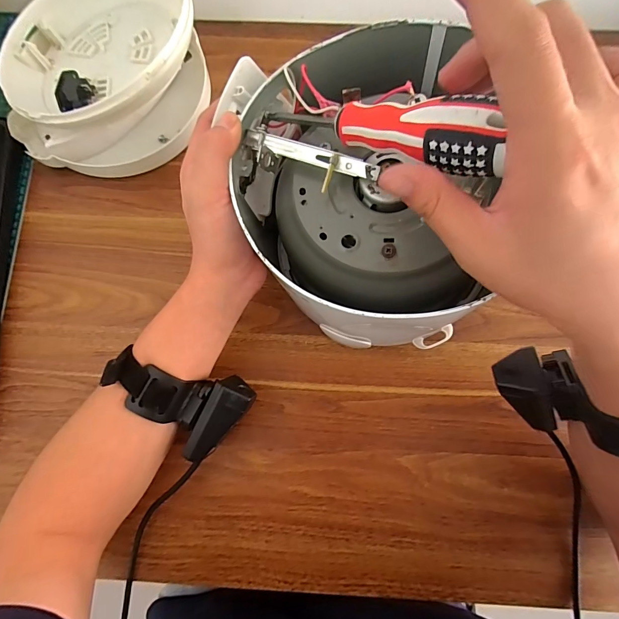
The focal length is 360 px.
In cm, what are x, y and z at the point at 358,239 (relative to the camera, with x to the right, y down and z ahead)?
(3.4, -4.8, 24.6)

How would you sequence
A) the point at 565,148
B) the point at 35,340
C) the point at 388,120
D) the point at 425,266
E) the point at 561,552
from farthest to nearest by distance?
the point at 35,340
the point at 561,552
the point at 425,266
the point at 388,120
the point at 565,148

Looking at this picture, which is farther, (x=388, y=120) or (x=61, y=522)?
(x=61, y=522)

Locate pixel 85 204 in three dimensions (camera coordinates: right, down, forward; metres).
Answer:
(-0.244, -0.114, 0.394)

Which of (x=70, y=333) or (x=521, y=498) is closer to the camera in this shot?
(x=521, y=498)

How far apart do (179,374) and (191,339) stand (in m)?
0.03

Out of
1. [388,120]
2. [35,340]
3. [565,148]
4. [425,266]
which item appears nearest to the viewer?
[565,148]

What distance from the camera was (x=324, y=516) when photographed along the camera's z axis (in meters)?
0.33

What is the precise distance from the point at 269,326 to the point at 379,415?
0.449ft

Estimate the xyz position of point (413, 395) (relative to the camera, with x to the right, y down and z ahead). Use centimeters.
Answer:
(10.0, 8.2, 34.9)

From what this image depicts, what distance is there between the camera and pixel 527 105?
0.442 ft

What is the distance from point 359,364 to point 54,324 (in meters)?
0.31

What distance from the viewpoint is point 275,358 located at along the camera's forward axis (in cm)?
35.7

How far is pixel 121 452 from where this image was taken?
0.874 ft

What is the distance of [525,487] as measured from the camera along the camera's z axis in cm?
32.9

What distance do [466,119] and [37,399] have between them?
0.42 metres

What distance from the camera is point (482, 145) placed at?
0.17 metres

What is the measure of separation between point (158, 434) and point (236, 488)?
3.93 inches

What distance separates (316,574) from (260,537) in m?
0.06

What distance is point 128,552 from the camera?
1.055 ft

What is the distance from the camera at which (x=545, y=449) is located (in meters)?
0.33

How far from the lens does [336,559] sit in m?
0.32

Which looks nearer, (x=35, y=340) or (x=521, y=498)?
(x=521, y=498)
